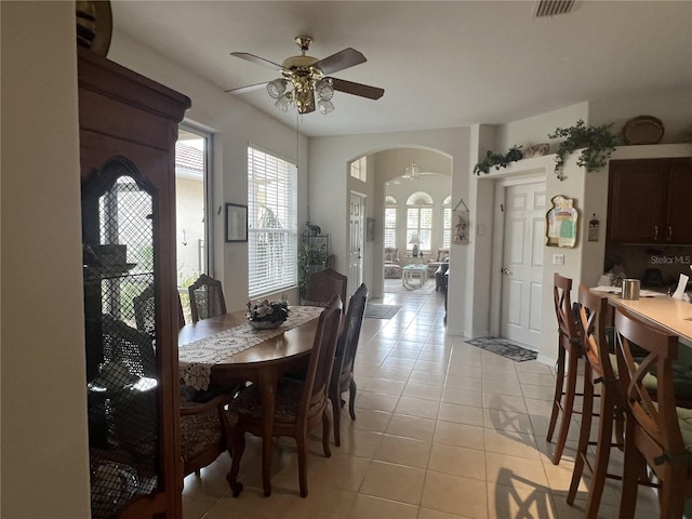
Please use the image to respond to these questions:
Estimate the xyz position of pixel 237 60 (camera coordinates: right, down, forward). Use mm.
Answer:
(-920, -1690, 3289)

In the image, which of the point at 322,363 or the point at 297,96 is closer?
the point at 322,363

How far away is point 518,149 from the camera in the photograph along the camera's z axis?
477cm

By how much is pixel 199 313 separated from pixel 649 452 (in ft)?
9.81

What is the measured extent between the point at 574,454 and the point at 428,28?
3090 mm

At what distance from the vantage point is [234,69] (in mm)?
3482

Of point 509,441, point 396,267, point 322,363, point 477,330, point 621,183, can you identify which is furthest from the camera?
point 396,267

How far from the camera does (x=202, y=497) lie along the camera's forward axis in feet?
7.18

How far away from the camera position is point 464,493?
87.4 inches

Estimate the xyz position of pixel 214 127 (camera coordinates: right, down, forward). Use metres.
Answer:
(-1.33, -1.34, 3.93)

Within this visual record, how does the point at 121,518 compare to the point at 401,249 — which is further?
the point at 401,249

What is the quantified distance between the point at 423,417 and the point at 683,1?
329 cm

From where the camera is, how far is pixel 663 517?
1.38 m

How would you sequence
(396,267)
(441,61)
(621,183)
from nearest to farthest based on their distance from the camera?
(441,61) → (621,183) → (396,267)

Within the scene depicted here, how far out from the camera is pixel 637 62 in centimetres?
324

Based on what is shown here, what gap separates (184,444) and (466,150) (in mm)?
4915

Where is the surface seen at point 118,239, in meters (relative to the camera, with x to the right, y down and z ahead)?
(-0.61, -0.05, 1.05)

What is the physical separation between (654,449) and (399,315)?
550 centimetres

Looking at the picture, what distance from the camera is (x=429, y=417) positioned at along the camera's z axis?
3113 mm

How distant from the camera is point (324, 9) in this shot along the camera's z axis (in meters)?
2.52

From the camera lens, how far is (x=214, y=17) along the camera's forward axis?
2637 millimetres

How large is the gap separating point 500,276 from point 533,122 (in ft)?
6.62

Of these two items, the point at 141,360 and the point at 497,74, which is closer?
the point at 141,360
